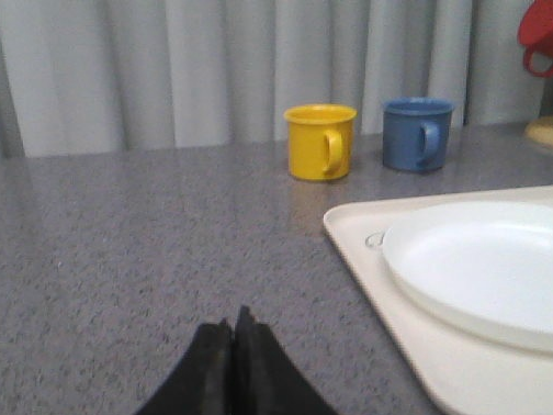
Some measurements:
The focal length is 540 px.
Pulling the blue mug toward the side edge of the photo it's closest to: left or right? Right.
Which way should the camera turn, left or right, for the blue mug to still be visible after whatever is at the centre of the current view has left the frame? Right.
